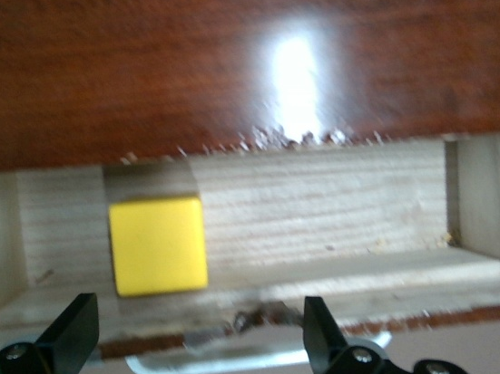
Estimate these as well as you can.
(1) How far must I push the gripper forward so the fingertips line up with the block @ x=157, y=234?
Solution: About 3.0cm
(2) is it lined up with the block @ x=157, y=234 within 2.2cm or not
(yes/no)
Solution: No
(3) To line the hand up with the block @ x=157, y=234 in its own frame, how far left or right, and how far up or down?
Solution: Left by 2.7cm and up by 2.5cm
